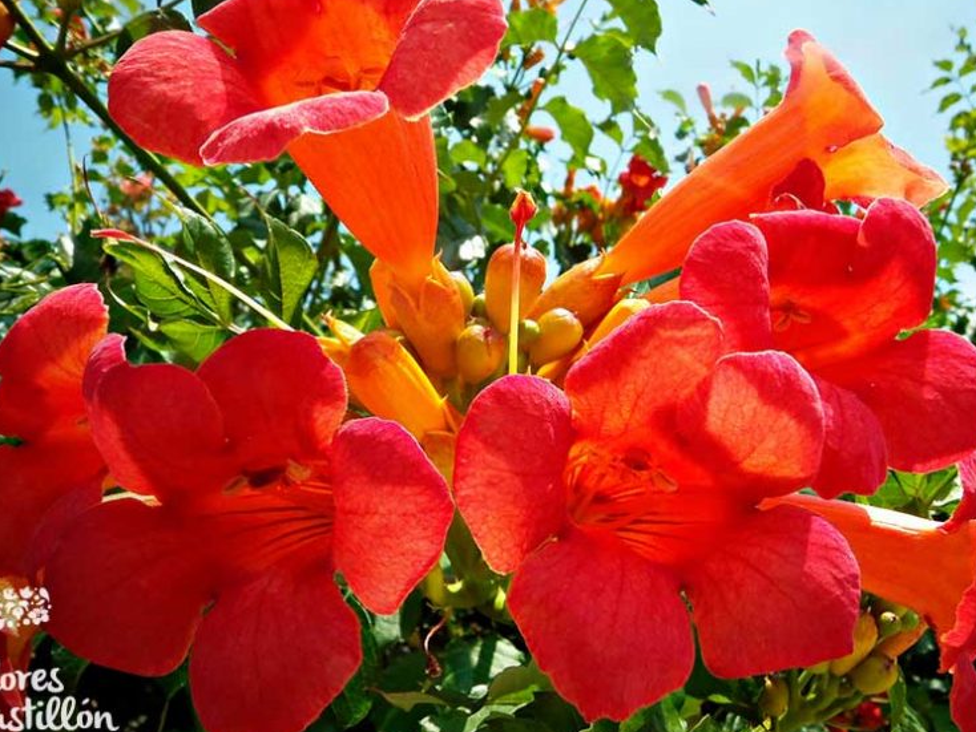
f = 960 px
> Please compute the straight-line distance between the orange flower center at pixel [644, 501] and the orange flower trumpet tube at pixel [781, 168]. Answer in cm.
Around 7.1 cm, point to point.
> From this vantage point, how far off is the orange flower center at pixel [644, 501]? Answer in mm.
Close to 155 mm.
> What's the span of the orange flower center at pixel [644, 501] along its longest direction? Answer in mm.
About 26 mm, I think.
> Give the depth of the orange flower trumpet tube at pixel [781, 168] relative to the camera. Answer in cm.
The depth is 18.1 cm.
